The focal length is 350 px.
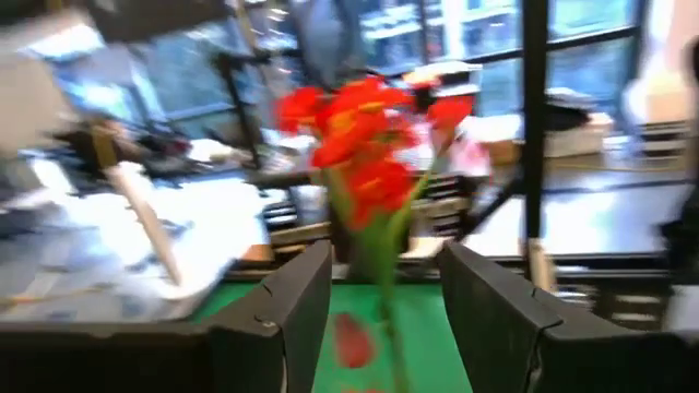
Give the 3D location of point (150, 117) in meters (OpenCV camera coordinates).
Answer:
(-2.020, -0.842, 3.513)

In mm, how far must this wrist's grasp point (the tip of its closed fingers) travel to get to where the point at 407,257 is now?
744

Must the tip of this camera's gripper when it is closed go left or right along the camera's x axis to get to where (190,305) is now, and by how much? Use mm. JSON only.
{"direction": "left", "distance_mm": 403}

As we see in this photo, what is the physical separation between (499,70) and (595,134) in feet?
2.86

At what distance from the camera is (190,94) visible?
340.5 centimetres

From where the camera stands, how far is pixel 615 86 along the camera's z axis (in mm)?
2864

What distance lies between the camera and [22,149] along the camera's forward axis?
3.17m

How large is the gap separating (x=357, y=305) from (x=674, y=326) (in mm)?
566

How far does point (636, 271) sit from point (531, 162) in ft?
1.03

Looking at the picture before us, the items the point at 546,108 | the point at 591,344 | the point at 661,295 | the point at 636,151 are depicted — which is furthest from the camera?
the point at 636,151

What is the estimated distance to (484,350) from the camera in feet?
0.25

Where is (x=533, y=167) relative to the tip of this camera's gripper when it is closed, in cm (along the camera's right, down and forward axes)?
(29.6, -7.6, 48.5)

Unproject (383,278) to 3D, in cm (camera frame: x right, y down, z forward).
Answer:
(2.1, 5.2, 23.8)

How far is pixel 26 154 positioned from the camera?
320.1cm

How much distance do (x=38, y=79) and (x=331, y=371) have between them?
12.727 feet

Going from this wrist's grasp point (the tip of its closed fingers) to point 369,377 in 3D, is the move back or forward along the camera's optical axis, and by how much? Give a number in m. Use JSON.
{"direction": "forward", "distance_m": 0.488}

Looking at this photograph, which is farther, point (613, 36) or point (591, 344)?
point (613, 36)

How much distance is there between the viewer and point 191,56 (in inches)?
129.01

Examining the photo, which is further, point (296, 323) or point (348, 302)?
point (348, 302)

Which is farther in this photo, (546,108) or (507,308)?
(546,108)

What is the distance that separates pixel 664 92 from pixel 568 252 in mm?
2621

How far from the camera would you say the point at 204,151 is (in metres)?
2.83

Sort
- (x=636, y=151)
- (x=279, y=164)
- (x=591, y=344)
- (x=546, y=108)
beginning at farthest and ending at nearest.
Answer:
1. (x=636, y=151)
2. (x=279, y=164)
3. (x=546, y=108)
4. (x=591, y=344)

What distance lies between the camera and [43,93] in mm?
3085

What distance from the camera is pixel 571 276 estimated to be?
68.0cm

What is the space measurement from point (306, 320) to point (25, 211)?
4.28 metres

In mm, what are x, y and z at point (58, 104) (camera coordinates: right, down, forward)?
(-2619, -868, 3121)
